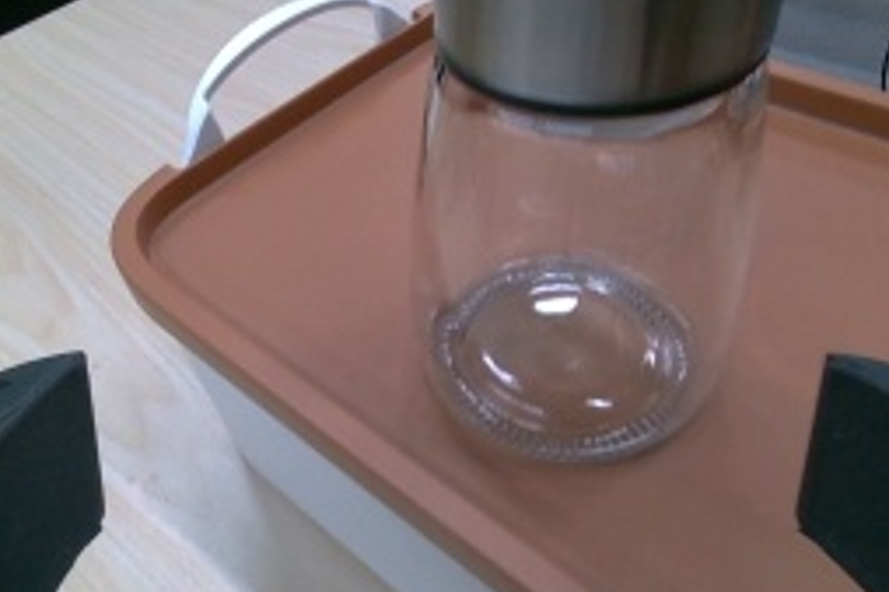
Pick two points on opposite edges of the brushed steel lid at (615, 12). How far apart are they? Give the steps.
Physical span ≈ 4.5 cm
Endpoints: (435, 12), (775, 12)
Apparent span = 775 − 435 = 340 px
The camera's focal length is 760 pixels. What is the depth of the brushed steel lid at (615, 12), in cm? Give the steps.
Depth = focal length × physical span ÷ apparent span = 760 × 4.5 ÷ 340 = 10.1 cm
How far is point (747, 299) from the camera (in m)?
0.18
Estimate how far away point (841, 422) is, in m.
0.09
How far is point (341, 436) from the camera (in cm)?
15.6
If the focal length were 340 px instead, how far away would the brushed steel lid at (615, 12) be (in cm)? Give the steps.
Depth = focal length × physical span ÷ apparent span = 340 × 4.5 ÷ 340 = 4.5 cm
